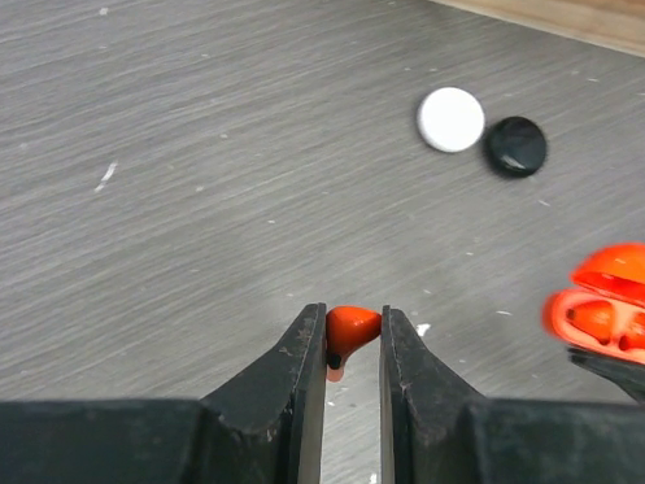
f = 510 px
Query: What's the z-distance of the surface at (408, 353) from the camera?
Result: 0.10 m
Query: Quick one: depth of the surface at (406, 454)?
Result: 0.06 m
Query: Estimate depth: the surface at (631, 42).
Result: 0.42 m
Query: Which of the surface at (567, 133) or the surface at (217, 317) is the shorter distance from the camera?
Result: the surface at (217, 317)
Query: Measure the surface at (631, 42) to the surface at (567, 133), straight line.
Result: 0.10 m
